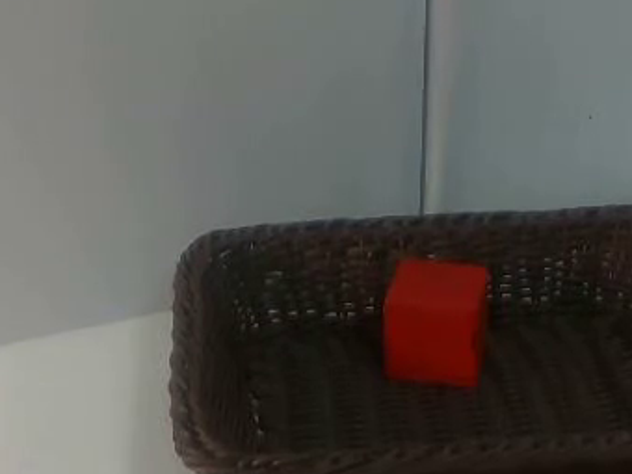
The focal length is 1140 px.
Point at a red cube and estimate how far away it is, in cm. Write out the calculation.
Pixel: (435, 307)
Edge pixels: (429, 381), (439, 262)
Size in the image = sqrt((439 - 429)^2 + (381 - 262)^2) = 119 px
Physical size: about 6.4 cm
Depth = focal length * physical size / size in the image = 1140 * 6.4 / 119 = 61.3 cm
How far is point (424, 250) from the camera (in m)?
0.642
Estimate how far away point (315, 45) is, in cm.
60.5
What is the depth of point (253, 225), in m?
0.667
